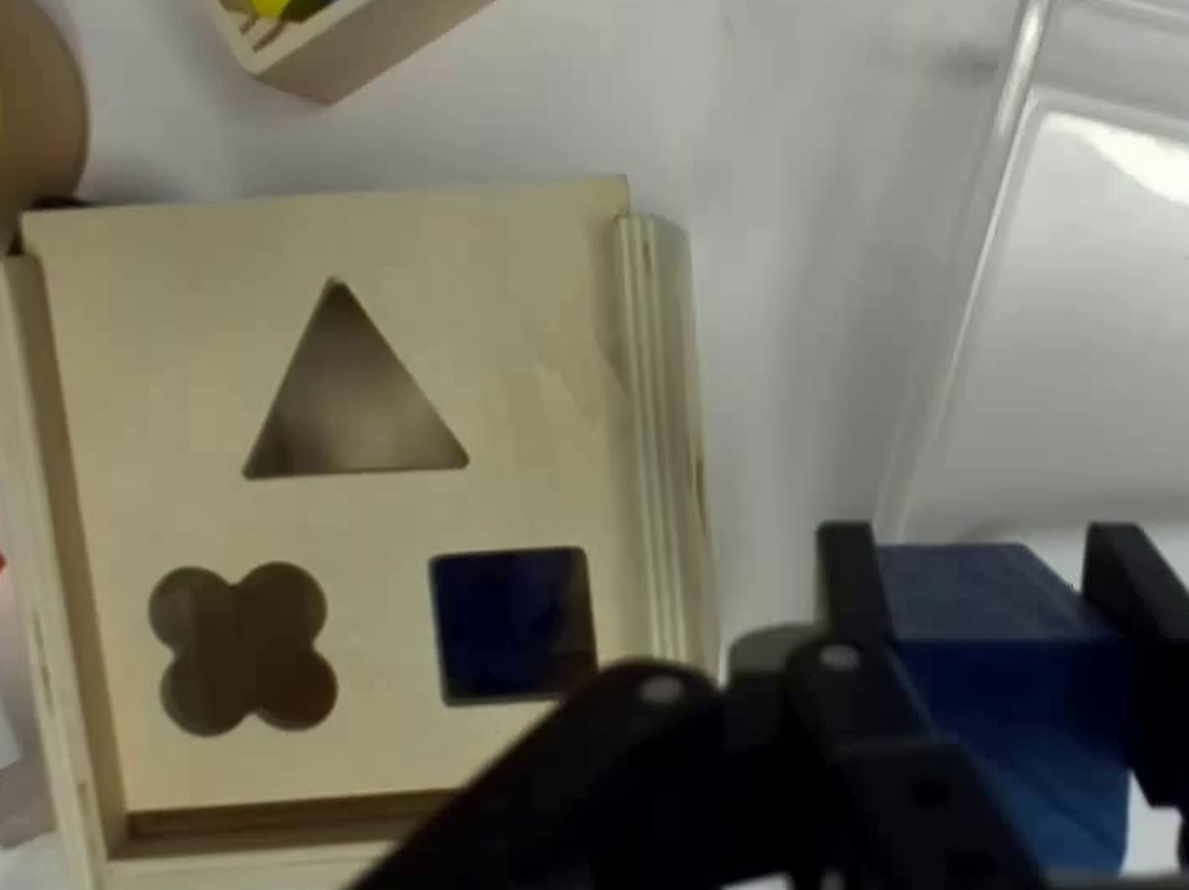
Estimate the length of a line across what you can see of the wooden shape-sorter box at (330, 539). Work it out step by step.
Actual span ≈ 14.5 cm
Endpoints: (10, 565), (706, 510)
Span in the image = √((706 - 10)² + (565 - 510)²) = 698 px
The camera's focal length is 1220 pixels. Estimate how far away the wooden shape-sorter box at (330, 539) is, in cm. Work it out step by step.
Depth = focal length · actual span / span in the image = 1220 · 14.5 / 698 = 25.3 cm
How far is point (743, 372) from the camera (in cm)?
39.1
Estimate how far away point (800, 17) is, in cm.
37.2
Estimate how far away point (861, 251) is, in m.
0.385
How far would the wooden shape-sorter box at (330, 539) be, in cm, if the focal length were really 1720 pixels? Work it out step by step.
Depth = focal length · actual span / span in the image = 1720 · 14.5 / 698 = 35.7 cm
